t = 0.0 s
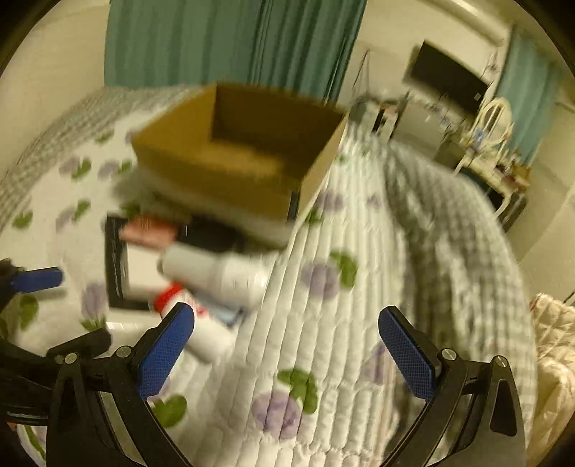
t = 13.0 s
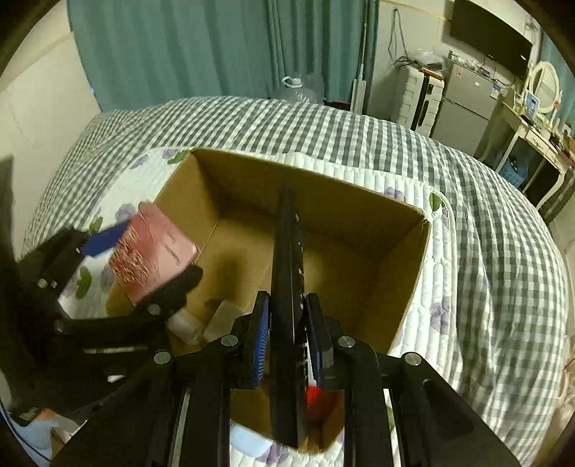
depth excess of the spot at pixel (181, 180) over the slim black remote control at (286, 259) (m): 0.075
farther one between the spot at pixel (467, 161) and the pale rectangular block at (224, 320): spot at pixel (467, 161)
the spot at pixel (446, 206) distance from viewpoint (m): 0.249
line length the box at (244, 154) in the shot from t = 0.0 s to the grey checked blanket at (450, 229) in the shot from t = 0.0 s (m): 0.336
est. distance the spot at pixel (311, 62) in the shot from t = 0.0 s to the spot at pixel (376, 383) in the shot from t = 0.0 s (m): 2.315
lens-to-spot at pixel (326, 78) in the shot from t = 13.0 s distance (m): 1.572
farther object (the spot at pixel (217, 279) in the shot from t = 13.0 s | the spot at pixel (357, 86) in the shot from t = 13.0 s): spot at pixel (357, 86) in the shot from t = 13.0 s
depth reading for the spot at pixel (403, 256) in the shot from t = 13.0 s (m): 0.161
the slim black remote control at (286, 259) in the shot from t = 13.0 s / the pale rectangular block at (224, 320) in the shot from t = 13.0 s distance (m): 0.132
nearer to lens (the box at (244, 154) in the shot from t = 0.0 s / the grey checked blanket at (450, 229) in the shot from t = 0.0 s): grey checked blanket
